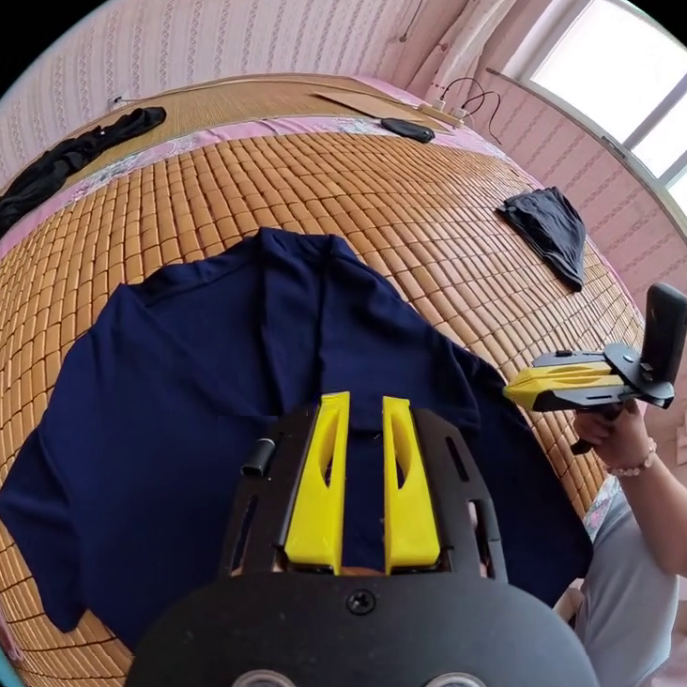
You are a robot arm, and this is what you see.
Operator: The spot at x=364, y=182 is how far from the camera (centimeters)? Digits only.
Robot: 41.7
Operator: Given 21 cm, is the spot at x=268, y=246 nearer the camera than that? Write 1 for yes and 0 for no.
Robot: 0
Operator: Guess how far the spot at x=437, y=209 is from the lens. I need it in centimeters. Digits only.
Robot: 42.6
Operator: The spot at x=573, y=225 is how far from the camera (centimeters)? Digits only.
Robot: 50.6
Operator: How far does the camera sit from the spot at x=498, y=210 (centimeters)? Digits only.
Robot: 49.3
Operator: Tell me the distance from the viewpoint to the spot at x=588, y=446. I need it in centimeters. Digits only.
Robot: 21.0
Operator: distance from camera to the spot at x=558, y=192 (centimeters)? Digits only.
Robot: 54.1
